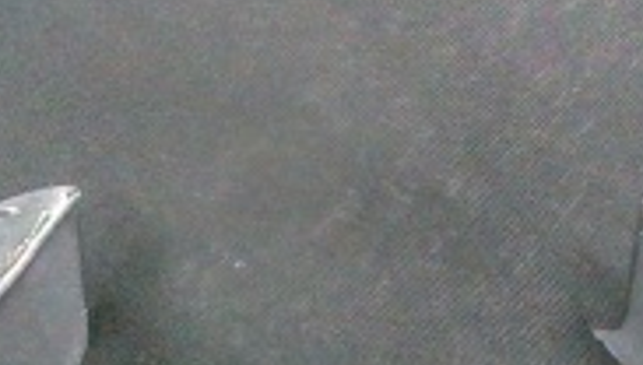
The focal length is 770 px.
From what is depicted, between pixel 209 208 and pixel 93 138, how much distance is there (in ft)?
0.102

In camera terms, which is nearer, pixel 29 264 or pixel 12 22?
pixel 29 264

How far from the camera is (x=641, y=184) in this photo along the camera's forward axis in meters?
0.137

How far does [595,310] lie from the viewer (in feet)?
0.377

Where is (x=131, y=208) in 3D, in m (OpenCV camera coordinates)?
(-0.033, 0.005, 0.132)

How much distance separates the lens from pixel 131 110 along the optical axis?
0.150 meters

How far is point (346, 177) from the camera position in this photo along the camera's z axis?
0.448ft

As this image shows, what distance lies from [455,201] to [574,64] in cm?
4.8

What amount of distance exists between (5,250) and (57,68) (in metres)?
0.085

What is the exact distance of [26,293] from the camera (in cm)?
8.0

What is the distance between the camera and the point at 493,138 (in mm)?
144

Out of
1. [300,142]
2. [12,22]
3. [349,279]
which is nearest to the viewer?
[349,279]

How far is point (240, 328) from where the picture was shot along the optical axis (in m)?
0.112

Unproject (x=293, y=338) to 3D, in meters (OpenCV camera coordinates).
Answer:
(-0.004, 0.023, 0.111)

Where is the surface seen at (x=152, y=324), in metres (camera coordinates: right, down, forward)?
(-0.025, 0.021, 0.113)

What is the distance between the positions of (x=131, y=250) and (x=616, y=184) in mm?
85

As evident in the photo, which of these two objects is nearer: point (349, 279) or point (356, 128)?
point (349, 279)

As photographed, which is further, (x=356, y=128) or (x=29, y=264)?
(x=356, y=128)

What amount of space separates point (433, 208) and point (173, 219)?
0.044 meters

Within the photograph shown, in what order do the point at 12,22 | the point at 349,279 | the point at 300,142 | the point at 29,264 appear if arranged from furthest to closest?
the point at 12,22 → the point at 300,142 → the point at 349,279 → the point at 29,264

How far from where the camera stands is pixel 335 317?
0.377 ft

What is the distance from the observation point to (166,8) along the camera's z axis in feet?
0.547

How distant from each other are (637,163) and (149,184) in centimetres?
8.8
